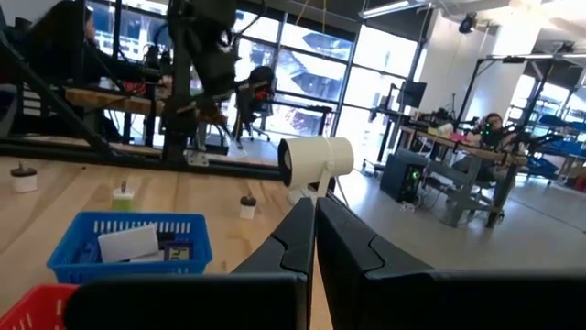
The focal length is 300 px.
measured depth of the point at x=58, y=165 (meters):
0.61
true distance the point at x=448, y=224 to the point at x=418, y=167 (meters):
0.66
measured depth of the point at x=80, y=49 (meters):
1.55
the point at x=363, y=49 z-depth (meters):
4.27
